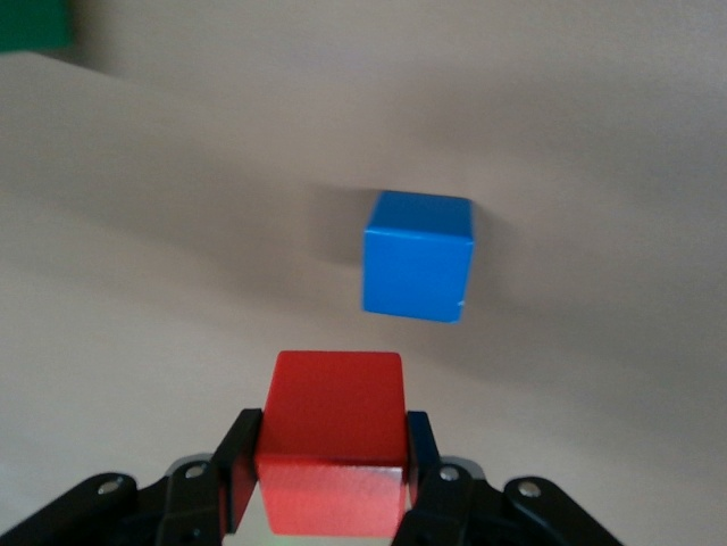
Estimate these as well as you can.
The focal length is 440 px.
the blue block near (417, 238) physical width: 4.8 centimeters
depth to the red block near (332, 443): 14.3 centimeters
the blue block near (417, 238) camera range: 19.9 centimeters
